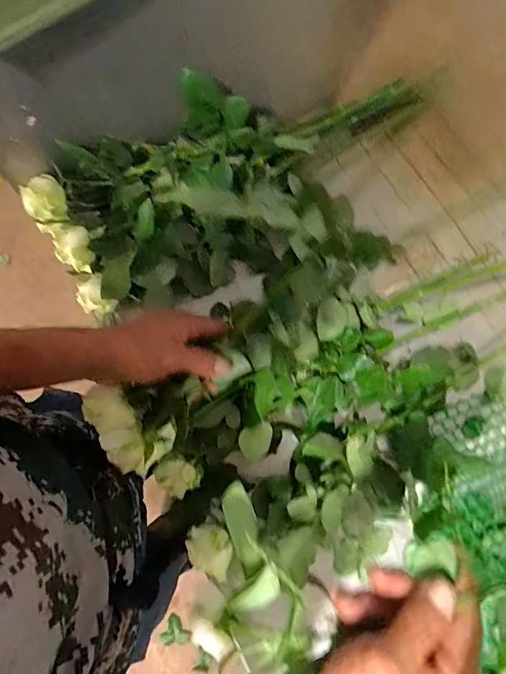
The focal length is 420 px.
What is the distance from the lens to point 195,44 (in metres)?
0.459

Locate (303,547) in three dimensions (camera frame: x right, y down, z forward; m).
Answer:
(0.058, 0.240, 0.480)

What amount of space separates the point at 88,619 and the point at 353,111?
725 mm

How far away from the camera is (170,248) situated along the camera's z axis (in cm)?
56.6

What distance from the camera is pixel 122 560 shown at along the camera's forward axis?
0.422 metres

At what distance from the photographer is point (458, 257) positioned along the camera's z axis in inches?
24.61

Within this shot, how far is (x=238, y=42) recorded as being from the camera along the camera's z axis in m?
0.482

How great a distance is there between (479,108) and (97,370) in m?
0.781

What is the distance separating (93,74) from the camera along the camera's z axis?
44.7 centimetres

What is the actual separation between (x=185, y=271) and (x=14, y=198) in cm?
132.7

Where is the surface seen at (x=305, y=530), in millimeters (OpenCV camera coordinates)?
(59, 218, 474)

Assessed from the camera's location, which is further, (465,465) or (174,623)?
(174,623)

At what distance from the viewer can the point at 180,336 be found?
373 mm

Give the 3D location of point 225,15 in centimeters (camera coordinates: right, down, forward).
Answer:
(-2.9, -33.9, 44.3)

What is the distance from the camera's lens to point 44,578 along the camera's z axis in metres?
0.273

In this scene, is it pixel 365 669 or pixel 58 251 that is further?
pixel 58 251

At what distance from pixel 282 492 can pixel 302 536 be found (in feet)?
0.172

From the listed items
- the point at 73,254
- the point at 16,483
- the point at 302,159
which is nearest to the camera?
the point at 16,483

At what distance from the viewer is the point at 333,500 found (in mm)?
502

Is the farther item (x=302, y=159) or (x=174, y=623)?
(x=174, y=623)

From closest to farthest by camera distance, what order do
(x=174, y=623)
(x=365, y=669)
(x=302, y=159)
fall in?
(x=365, y=669)
(x=302, y=159)
(x=174, y=623)

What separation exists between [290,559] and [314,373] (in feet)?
0.715

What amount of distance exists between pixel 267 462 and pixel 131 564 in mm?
197
